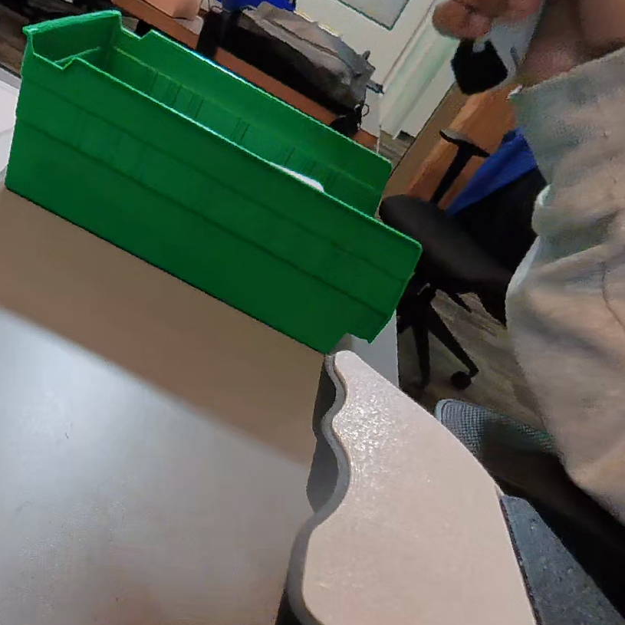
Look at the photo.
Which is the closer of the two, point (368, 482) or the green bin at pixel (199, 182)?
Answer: Point (368, 482)
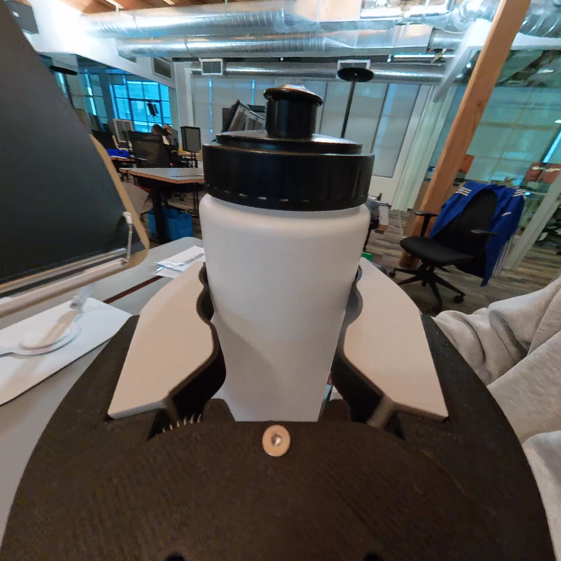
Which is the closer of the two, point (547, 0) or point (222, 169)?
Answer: Point (222, 169)
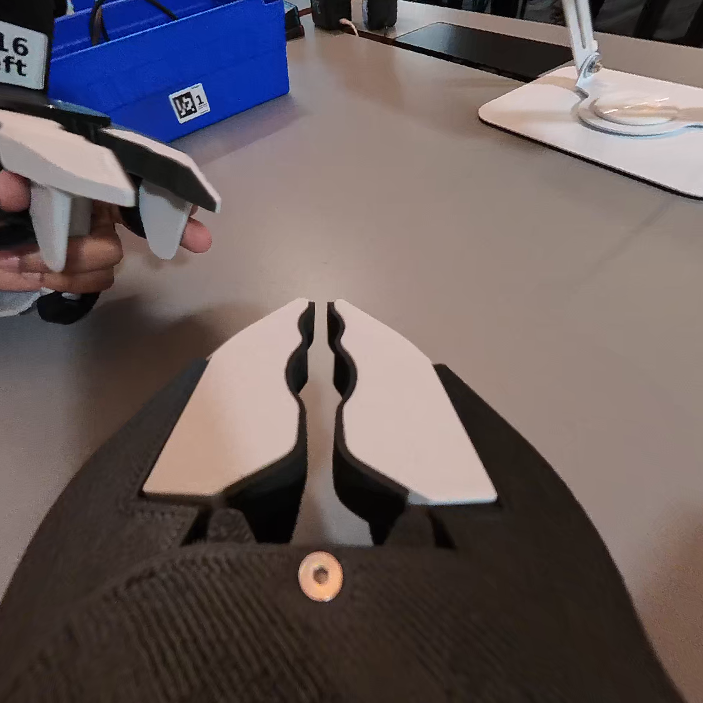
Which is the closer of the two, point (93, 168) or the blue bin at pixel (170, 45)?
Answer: Point (93, 168)
